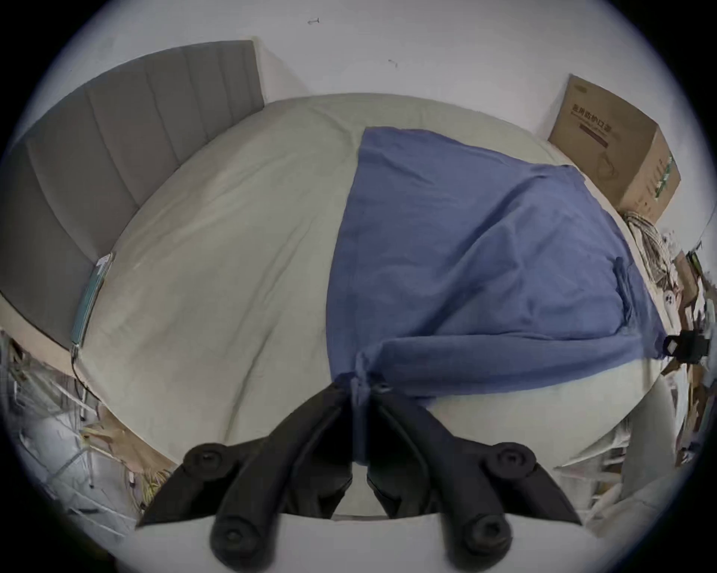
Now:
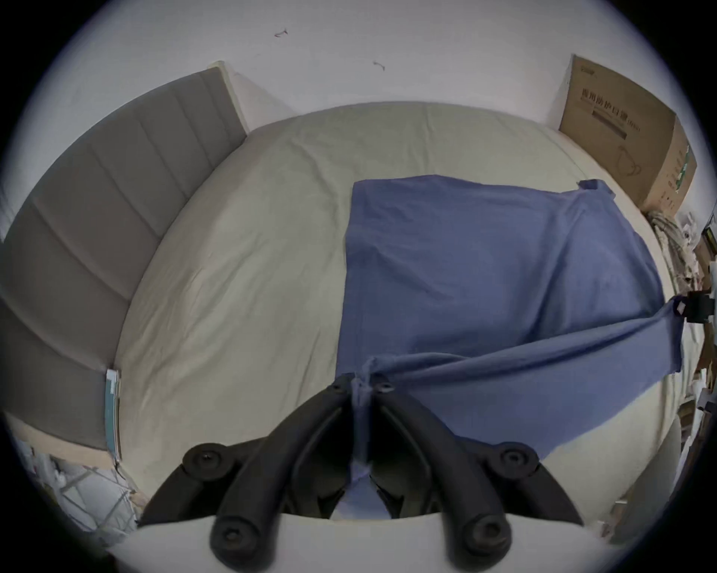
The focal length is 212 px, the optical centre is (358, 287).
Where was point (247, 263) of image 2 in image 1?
[273, 161]
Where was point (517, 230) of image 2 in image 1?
[489, 167]
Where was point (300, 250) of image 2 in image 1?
[320, 154]
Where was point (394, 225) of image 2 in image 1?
[394, 148]
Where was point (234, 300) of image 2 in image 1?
[259, 178]
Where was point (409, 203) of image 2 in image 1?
[406, 141]
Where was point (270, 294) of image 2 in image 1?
[293, 172]
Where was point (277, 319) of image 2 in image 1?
[298, 183]
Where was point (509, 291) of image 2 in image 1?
[481, 189]
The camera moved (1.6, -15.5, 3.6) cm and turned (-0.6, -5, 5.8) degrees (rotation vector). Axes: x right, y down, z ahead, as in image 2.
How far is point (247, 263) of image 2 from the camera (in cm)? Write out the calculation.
Same point in image 1: (273, 161)
Lens distortion: too large to triangulate
Estimated depth ≈ 24.8 cm
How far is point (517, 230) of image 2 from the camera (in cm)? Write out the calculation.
Same point in image 1: (489, 167)
Lens distortion: too large to triangulate
Estimated depth ≈ 22.1 cm
